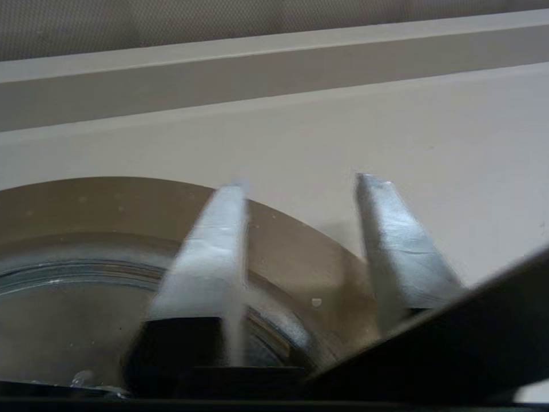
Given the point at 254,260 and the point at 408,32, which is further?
the point at 408,32

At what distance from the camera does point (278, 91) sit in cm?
21.2

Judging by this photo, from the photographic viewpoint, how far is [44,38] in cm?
17.9

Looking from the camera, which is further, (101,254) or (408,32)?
(408,32)

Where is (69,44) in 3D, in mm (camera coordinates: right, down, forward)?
(-103, -81, 185)

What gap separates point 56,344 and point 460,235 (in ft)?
0.57

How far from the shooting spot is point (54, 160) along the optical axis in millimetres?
183

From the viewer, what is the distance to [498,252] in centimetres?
17.0

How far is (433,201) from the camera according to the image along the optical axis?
18.2 cm

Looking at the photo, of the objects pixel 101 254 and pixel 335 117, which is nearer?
pixel 101 254

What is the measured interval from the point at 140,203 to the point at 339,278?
0.09 metres

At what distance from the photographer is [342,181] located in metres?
0.18

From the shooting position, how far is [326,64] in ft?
0.68

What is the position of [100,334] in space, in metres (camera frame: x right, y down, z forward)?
(-0.064, 0.048, 0.136)

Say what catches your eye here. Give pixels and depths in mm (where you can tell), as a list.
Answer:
- lid (16,320): 136 mm
- ring (74,212)

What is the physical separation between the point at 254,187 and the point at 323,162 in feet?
0.13

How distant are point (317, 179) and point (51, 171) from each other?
13.1 cm

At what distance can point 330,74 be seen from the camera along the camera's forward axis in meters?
0.21
